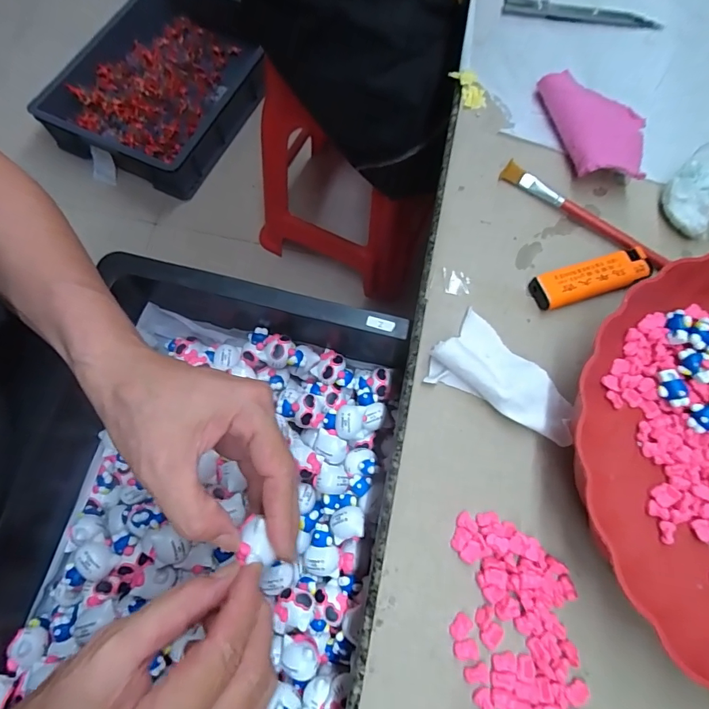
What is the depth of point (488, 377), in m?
0.257
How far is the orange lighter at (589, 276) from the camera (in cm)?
29.3
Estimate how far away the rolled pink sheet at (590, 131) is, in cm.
33.1
